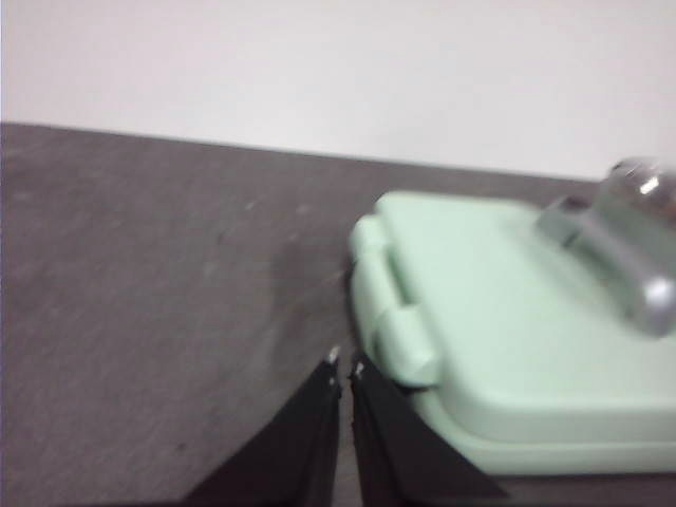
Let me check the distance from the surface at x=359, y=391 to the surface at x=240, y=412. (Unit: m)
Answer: 0.25 metres.
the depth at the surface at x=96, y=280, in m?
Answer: 0.41 metres.
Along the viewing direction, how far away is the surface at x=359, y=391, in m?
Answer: 0.10 metres.
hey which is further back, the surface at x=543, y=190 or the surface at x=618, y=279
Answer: The surface at x=543, y=190.
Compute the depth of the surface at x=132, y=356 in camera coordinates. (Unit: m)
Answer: 0.35 metres.
